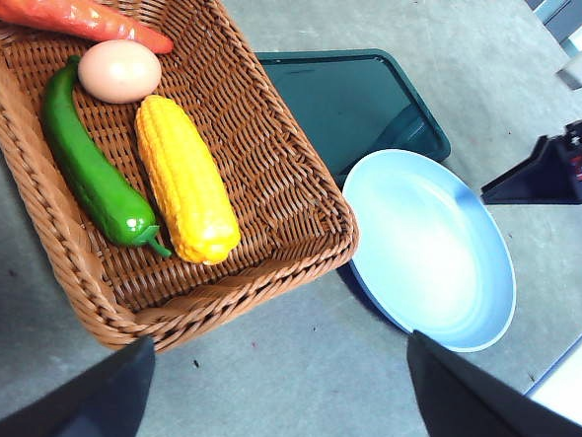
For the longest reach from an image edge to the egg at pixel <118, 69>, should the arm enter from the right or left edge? right
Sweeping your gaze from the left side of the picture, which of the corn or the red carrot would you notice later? the corn
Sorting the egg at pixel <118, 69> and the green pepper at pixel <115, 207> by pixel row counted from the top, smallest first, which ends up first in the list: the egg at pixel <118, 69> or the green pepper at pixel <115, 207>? the egg
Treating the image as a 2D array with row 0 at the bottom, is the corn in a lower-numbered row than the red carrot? yes
